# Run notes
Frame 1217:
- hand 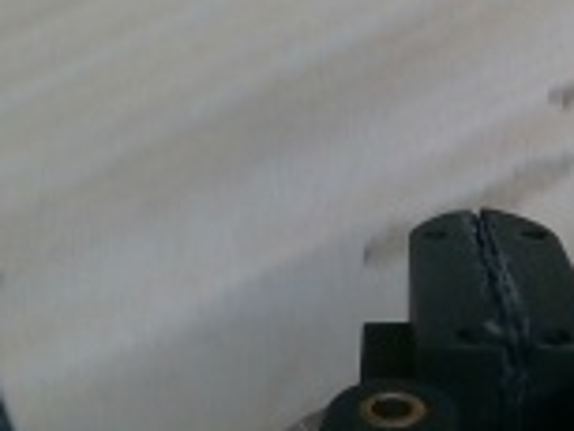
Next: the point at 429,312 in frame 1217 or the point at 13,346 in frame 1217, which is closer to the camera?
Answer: point at 429,312 in frame 1217
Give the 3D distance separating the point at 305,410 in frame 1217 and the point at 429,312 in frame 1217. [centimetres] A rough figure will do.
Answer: 6
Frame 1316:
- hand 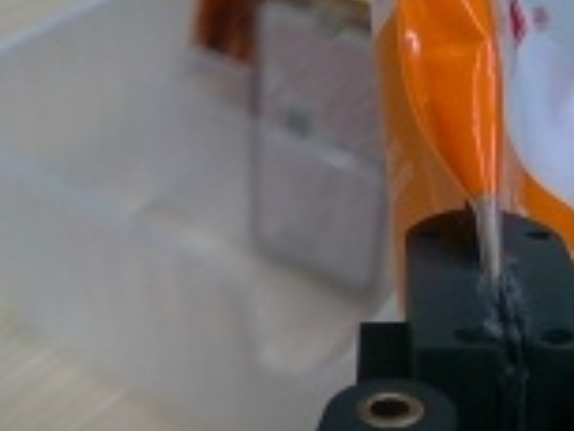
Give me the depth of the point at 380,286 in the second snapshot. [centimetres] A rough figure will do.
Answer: 30
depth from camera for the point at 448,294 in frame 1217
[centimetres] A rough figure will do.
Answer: 9
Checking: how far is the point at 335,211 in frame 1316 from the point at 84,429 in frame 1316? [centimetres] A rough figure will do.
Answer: 11
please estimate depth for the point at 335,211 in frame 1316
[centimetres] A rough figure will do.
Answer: 29
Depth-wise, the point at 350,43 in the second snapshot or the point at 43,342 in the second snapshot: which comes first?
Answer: point at 350,43 in the second snapshot
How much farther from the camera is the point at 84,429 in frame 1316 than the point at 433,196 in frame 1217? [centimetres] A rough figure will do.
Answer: 12
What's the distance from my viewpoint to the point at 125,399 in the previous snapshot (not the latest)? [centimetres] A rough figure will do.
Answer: 15
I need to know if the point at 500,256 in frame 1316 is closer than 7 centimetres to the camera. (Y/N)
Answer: N.
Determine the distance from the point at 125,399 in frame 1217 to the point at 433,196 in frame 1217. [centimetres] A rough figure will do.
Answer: 7
